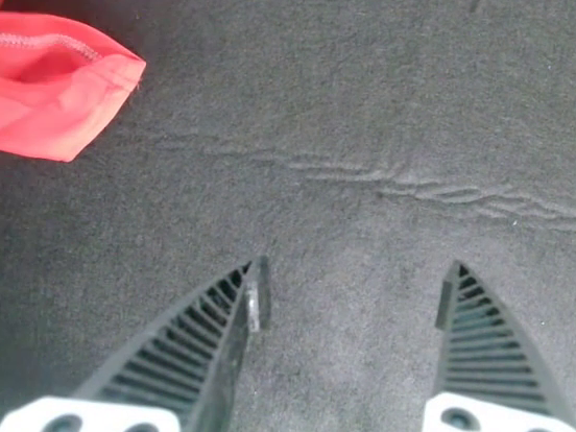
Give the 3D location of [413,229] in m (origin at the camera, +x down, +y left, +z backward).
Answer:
(0.008, -0.075, -0.286)

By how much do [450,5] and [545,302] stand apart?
0.619 ft

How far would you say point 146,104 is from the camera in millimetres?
264

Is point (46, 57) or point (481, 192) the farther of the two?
point (481, 192)

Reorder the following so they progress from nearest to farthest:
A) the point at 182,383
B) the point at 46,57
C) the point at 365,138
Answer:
the point at 182,383, the point at 46,57, the point at 365,138

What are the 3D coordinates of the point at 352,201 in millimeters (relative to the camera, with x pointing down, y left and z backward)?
(-8, -38, -280)

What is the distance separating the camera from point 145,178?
26.8 cm

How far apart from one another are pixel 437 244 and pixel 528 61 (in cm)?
12.3

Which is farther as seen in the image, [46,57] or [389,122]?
[389,122]

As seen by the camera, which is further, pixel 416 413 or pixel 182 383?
pixel 416 413

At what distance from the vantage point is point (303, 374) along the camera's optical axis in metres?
0.287

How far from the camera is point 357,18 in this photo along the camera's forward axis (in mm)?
271

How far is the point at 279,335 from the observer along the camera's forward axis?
28.4 cm

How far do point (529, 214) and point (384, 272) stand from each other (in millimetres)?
96

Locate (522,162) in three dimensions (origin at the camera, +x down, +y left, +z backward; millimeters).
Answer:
(-33, -142, -289)

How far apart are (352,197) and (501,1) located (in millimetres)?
146

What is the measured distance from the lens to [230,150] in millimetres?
271

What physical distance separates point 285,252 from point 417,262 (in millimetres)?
80

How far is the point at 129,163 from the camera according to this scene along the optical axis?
26.6 cm

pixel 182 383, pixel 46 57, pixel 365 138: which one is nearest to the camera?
pixel 182 383

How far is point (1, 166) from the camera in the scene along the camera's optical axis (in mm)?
260

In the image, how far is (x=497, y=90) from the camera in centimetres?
28.3

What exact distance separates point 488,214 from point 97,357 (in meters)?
0.246
